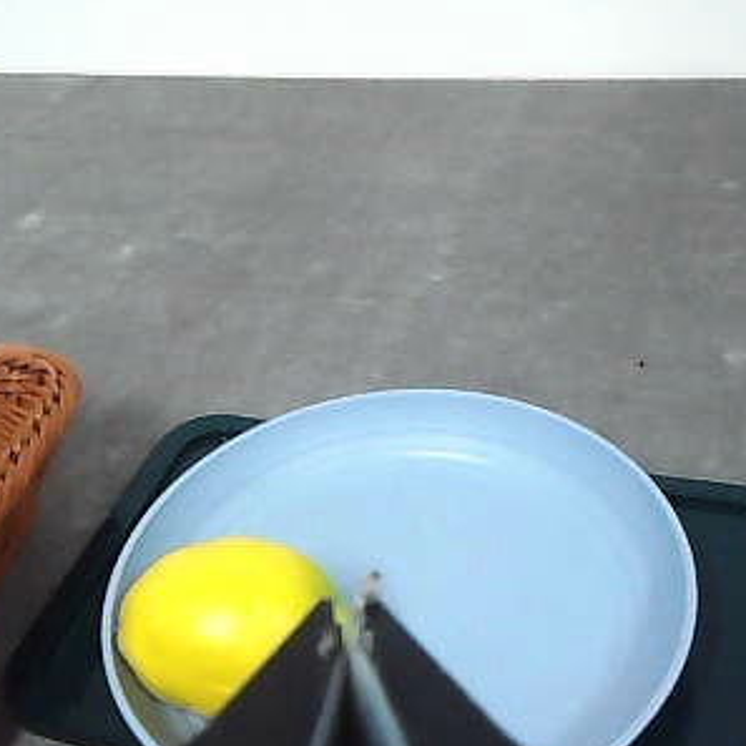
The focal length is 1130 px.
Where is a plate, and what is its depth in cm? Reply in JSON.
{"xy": [531, 553], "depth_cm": 41.0}
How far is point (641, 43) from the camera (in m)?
0.710
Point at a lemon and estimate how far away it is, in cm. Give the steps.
Position in the image: (217, 604)
Edge pixels: (138, 677), (292, 548)
Size in pixels = sqrt((292 - 138)^2 + (677 - 548)^2) = 201 px
Real size: about 6.2 cm
Depth = focal length * real size / size in pixels = 1130 * 6.2 / 201 = 34.9 cm
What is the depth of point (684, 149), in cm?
64.5
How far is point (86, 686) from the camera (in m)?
0.397
